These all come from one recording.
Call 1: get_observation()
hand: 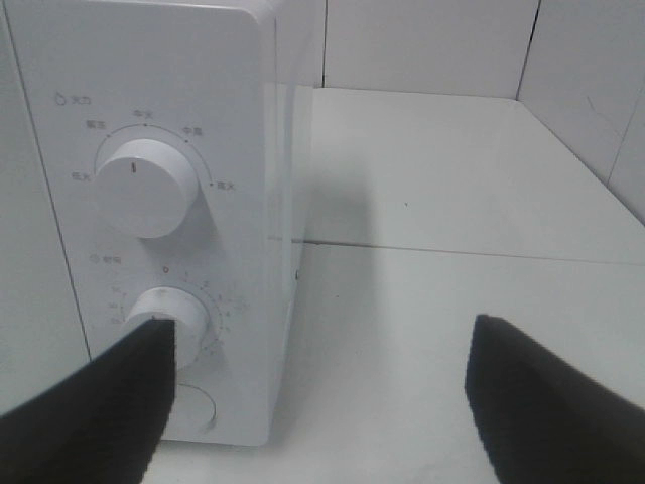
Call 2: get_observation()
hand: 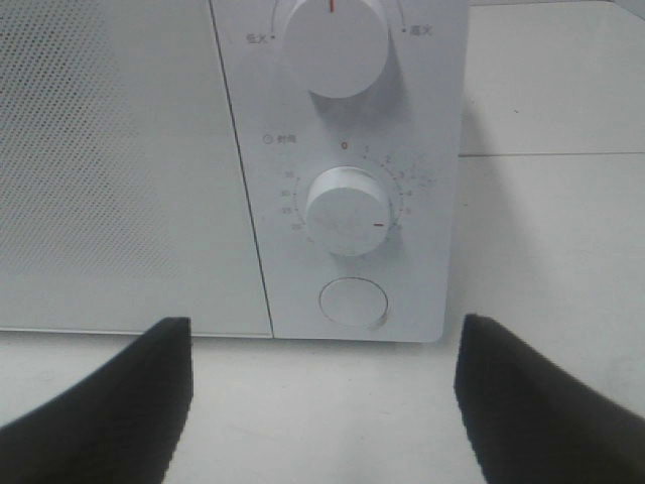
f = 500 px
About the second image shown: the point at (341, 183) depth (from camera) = 21.2 cm.
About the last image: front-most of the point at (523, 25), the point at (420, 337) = The point at (420, 337).
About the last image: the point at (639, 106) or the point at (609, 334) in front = The point at (609, 334).
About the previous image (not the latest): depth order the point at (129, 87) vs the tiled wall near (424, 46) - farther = The tiled wall near (424, 46).
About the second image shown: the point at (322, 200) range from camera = 21.4 cm.
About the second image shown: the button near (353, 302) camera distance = 26.7 cm.
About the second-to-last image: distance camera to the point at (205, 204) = 22.0 cm.
